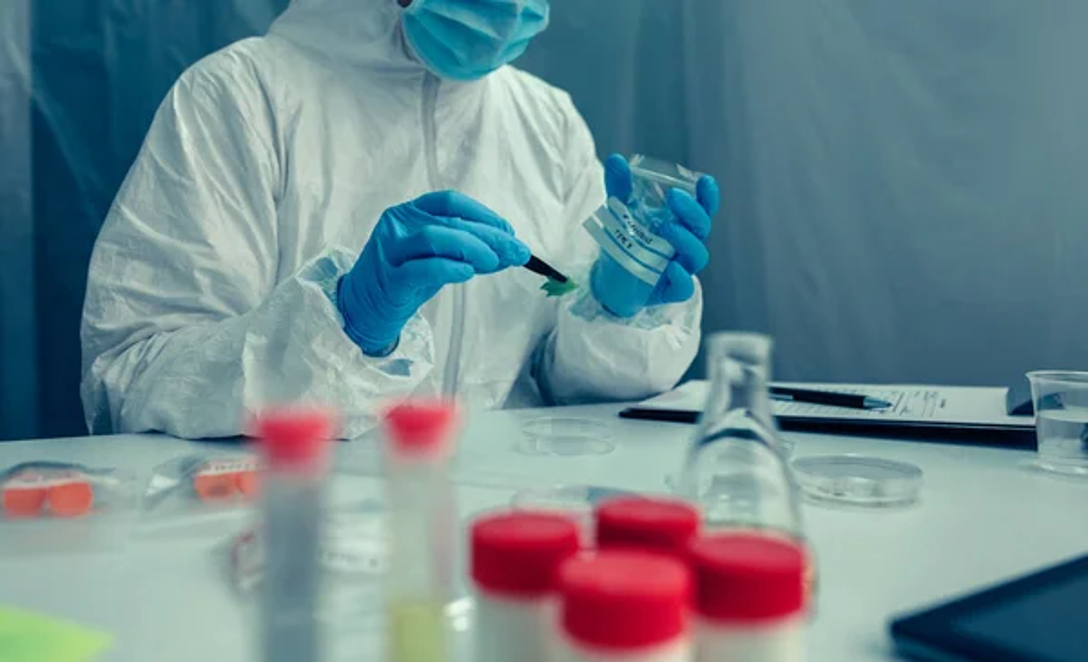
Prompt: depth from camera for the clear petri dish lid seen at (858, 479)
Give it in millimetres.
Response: Roughly 919 mm from the viewpoint.

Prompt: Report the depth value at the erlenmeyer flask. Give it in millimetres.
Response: Looks like 758 mm.

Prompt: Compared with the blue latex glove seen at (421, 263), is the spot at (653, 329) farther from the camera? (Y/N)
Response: Y

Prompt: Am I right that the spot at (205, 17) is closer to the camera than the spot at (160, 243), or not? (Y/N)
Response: N

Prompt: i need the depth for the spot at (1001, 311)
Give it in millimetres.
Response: Around 1456 mm.

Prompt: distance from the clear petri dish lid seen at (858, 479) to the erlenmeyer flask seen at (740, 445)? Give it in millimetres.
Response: I get 192 mm.

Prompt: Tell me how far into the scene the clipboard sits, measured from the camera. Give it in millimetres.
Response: Somewhere near 1066 mm.

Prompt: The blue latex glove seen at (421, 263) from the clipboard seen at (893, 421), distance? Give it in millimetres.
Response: Estimated: 371 mm.

